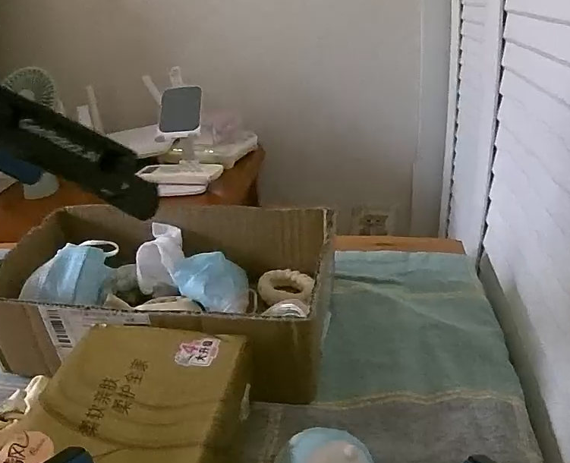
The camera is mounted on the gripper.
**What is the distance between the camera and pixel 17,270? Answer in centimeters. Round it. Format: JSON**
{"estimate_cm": 38}

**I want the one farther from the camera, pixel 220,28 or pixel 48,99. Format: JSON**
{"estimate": "pixel 220,28"}

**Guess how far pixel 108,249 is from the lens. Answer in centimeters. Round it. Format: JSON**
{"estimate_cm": 40}

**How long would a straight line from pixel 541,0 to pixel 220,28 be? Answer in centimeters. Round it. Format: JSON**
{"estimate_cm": 72}

